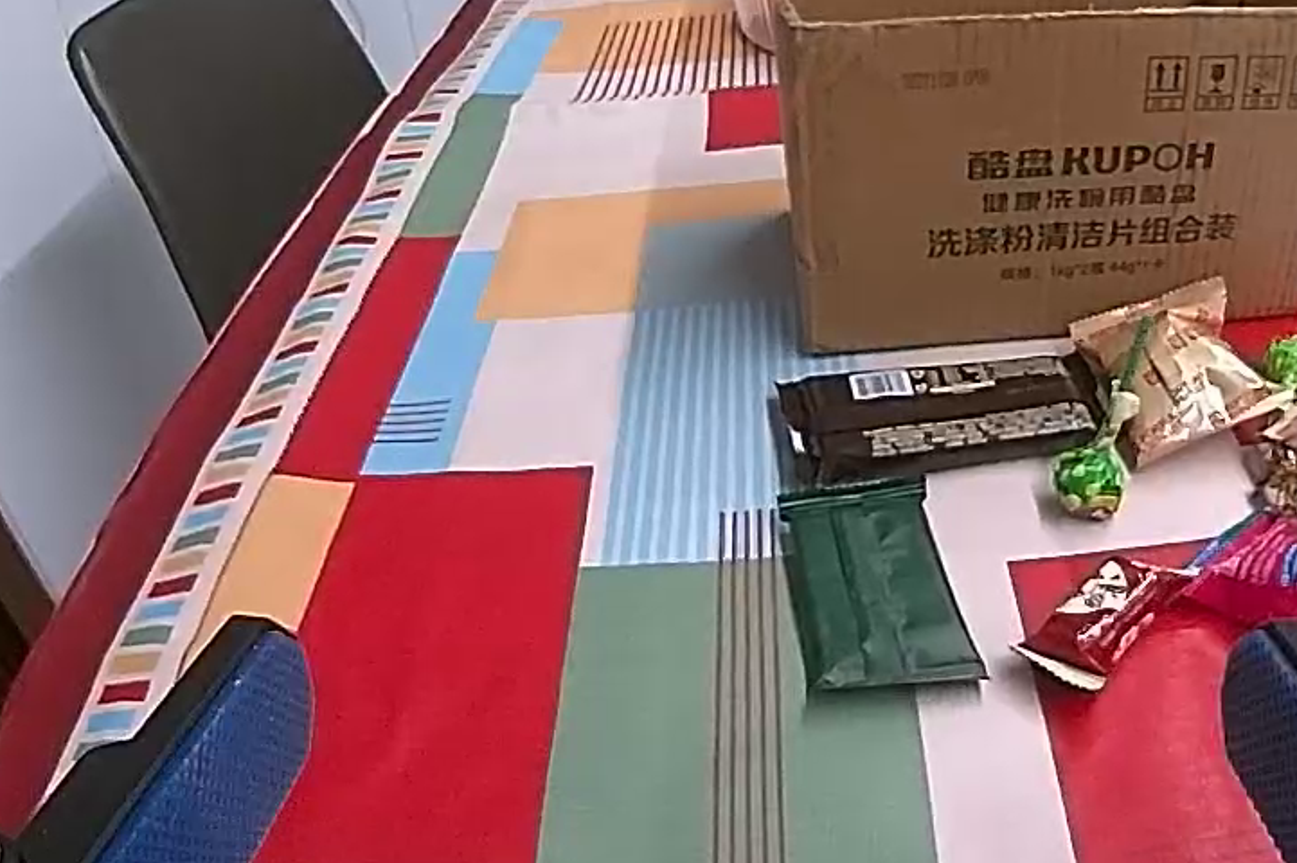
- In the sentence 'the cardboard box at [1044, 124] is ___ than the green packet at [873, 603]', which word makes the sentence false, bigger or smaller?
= smaller
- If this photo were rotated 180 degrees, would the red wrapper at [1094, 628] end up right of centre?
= no
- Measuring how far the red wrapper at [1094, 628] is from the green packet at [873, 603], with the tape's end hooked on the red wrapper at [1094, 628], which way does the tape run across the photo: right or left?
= left
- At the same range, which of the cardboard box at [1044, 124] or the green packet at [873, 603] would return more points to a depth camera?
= the cardboard box
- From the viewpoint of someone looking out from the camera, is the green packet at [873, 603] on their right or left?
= right
